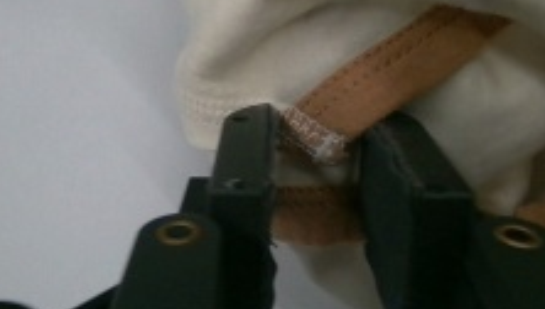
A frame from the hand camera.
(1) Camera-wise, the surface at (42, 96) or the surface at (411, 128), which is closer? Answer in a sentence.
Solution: Measured from the camera, the closer of the surface at (42, 96) and the surface at (411, 128) is the surface at (411, 128).
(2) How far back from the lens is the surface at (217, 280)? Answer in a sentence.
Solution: In this image, the depth of the surface at (217, 280) is roughly 62 millimetres.
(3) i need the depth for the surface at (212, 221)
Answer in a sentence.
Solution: Measured from the camera, the surface at (212, 221) is 72 millimetres away.
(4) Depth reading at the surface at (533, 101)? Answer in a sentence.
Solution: From the lens, the surface at (533, 101) is about 88 millimetres away.
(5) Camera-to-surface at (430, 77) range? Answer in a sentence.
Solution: The surface at (430, 77) appears at a camera distance of 89 millimetres.
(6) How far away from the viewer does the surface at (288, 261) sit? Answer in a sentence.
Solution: By my estimate, the surface at (288, 261) is 132 millimetres from the camera.
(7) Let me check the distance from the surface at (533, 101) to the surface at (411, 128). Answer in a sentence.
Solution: The direct distance between the surface at (533, 101) and the surface at (411, 128) works out to 20 millimetres.
